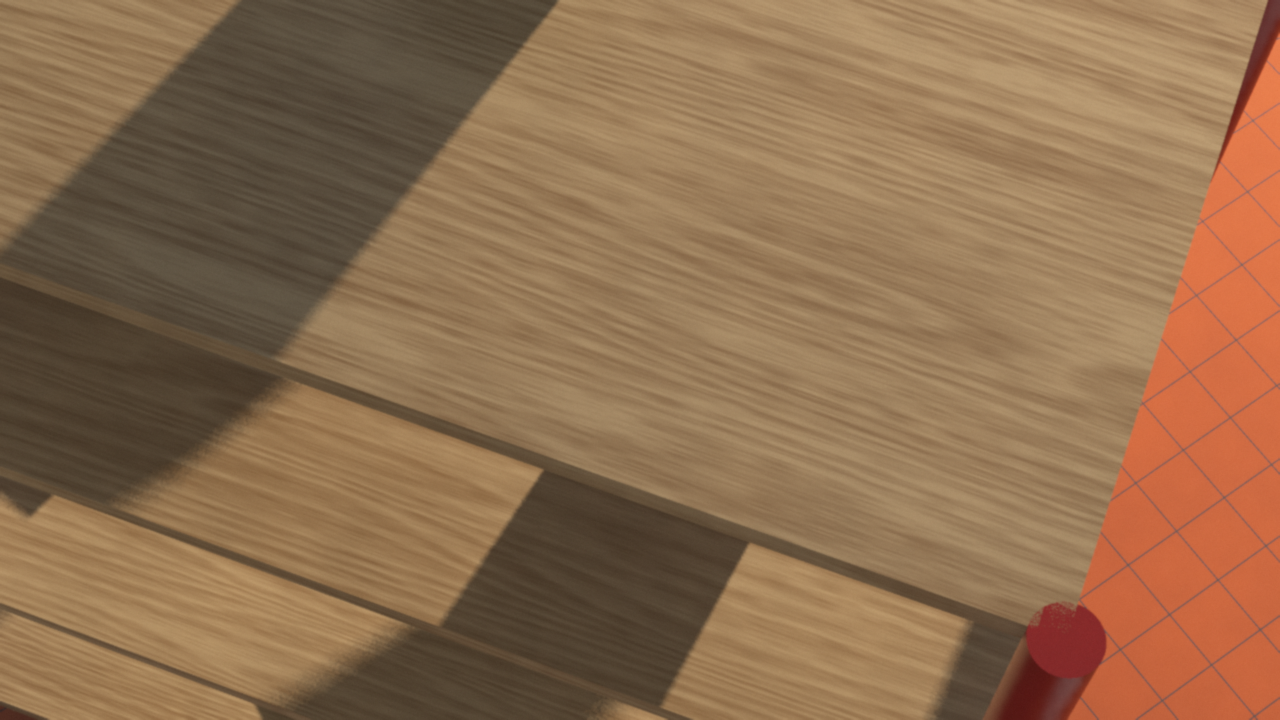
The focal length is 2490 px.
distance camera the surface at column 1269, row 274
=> I'd estimate 53.3 inches.
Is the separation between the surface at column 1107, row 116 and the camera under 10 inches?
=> No.
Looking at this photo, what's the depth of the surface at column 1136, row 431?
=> Around 51.7 inches.
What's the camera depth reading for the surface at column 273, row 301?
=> 27.7 inches from the camera.
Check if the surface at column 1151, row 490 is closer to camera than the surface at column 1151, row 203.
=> No.
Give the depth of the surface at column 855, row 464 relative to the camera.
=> 27.0 inches.
